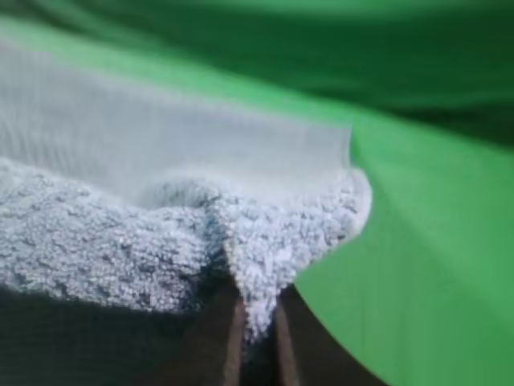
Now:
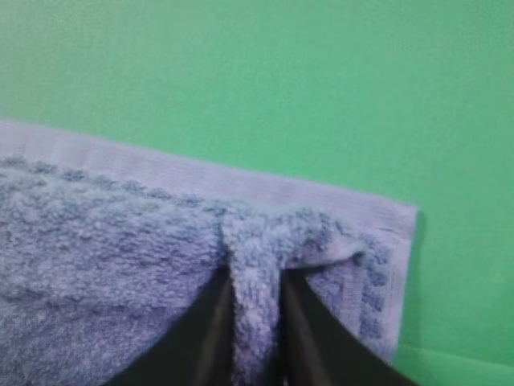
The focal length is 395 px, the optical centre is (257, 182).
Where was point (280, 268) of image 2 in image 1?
moved
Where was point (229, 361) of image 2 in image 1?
on the gripper
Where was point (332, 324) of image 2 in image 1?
on the gripper
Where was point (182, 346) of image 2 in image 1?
on the gripper
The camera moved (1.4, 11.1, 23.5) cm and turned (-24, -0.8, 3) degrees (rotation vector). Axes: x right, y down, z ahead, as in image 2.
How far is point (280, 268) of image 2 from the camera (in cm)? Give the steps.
Same point in image 1: it moved, so can't triangulate
Depth by eye: about 11.3 cm
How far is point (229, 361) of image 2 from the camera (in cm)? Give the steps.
Same point in image 1: it moves with the camera, so can't triangulate
Depth by eye: about 9.8 cm
